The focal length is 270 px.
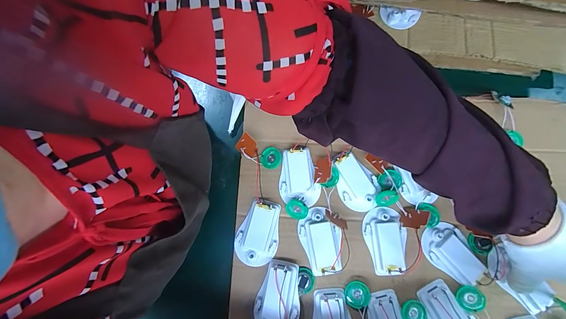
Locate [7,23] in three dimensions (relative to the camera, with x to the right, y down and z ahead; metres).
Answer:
(-0.118, -0.058, 0.116)

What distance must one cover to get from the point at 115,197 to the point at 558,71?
1.781 ft

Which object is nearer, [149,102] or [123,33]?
[123,33]

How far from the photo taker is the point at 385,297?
32.0cm

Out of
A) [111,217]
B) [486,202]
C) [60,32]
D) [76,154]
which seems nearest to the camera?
[60,32]

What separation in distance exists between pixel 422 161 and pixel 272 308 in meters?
0.22

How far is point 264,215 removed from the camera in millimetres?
337

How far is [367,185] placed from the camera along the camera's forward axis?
0.35 meters

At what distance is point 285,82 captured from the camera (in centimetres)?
19.3

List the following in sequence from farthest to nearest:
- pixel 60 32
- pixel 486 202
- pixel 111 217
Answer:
pixel 486 202 > pixel 111 217 > pixel 60 32

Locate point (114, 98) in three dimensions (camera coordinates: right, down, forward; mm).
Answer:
(-107, -38, 172)

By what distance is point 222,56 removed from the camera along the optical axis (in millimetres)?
176

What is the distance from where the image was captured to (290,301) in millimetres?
312

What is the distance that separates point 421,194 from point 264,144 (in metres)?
0.21

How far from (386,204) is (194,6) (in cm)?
30.3

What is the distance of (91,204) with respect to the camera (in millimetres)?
178

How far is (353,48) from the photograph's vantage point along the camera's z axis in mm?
182

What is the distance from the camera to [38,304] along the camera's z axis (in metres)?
0.16

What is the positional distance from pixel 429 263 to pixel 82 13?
0.40 metres

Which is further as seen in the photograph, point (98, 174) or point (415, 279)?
point (415, 279)

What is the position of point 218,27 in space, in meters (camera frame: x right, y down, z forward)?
(-0.039, -0.079, 0.163)

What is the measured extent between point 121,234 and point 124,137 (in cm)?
7.6
